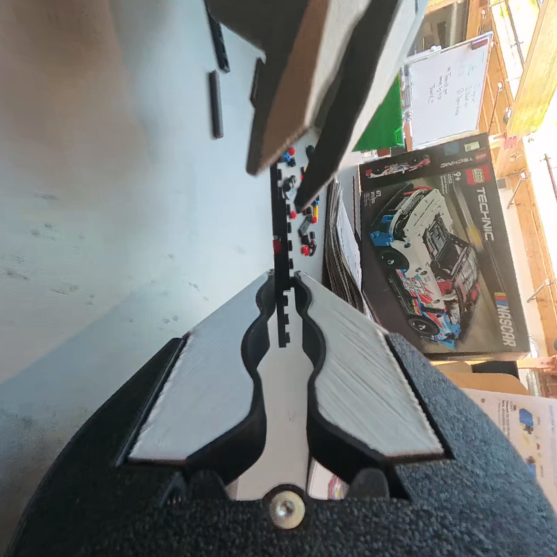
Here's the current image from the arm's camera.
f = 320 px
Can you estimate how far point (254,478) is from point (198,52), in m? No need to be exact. That's roughly 0.25 m.
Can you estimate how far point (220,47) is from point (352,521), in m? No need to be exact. That's roughly 0.25 m.
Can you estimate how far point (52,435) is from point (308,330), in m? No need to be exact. That's roughly 0.08 m.
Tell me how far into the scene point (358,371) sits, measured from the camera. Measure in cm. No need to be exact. That's 8 cm.
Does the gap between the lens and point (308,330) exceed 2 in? yes
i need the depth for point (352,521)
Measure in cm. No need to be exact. Approximately 5 cm.
